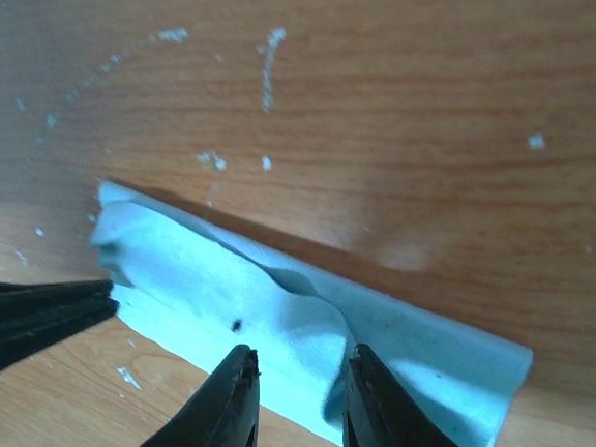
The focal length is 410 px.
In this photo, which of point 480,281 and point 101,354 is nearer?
point 480,281

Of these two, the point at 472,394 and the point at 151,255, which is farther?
the point at 151,255

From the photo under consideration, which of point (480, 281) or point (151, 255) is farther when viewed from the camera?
point (151, 255)

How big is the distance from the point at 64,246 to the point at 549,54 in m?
0.182

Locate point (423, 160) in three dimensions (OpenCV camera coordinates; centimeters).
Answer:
(2.8, -1.4, 9.1)

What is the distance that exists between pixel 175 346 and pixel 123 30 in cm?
11.0

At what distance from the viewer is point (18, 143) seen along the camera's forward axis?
17.0 centimetres

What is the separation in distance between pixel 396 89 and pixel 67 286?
0.383 ft

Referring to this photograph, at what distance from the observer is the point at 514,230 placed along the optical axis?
3.39 inches

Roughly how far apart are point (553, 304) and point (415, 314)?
1.14 inches

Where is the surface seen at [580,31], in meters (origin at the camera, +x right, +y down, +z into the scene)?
(0.051, -0.035, 0.072)

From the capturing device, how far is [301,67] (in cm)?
10.0

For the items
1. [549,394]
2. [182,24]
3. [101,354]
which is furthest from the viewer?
[101,354]

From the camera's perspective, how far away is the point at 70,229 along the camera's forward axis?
167 mm

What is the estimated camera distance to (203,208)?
0.128 meters

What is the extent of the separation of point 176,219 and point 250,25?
6.1 cm

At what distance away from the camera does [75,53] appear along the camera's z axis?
138mm

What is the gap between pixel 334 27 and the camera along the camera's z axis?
9.3 centimetres

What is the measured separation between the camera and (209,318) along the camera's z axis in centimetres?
12.2

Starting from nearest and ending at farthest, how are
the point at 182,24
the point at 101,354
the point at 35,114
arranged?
1. the point at 182,24
2. the point at 35,114
3. the point at 101,354

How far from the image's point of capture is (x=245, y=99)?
0.361 feet

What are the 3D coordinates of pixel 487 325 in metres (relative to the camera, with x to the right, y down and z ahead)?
(0.044, 0.024, 0.094)

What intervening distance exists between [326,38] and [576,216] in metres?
0.066
